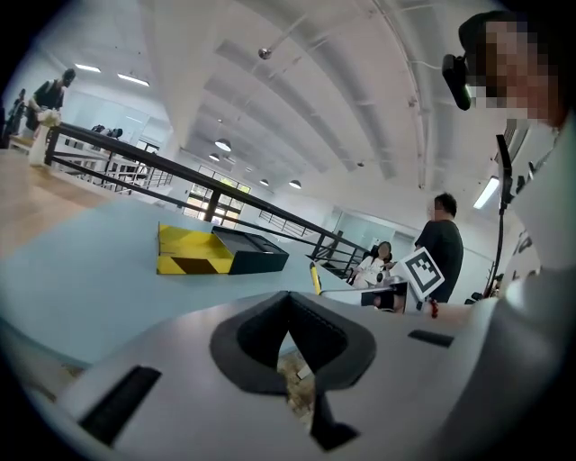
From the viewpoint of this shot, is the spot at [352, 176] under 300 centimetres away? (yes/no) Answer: no
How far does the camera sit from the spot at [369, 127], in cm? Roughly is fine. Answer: approx. 245 centimetres
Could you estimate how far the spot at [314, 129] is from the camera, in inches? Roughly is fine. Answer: approx. 141 inches
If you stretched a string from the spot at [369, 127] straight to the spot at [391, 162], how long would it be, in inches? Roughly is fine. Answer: approx. 52 inches
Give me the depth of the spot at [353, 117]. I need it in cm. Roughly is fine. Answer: approx. 244 centimetres
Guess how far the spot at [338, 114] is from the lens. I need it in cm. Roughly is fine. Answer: approx. 260 centimetres
